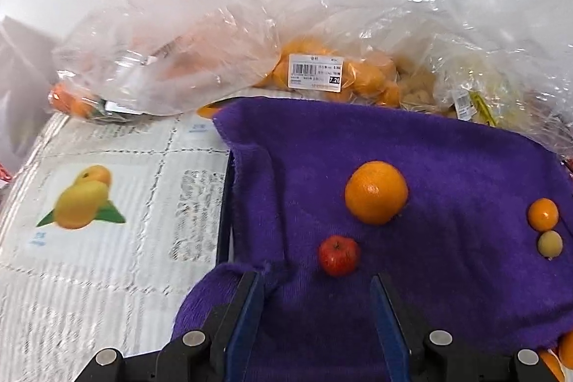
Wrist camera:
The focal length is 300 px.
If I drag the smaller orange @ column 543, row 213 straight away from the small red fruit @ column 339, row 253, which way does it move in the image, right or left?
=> right
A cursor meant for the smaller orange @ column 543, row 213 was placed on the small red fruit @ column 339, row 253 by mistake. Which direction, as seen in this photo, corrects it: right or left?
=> right
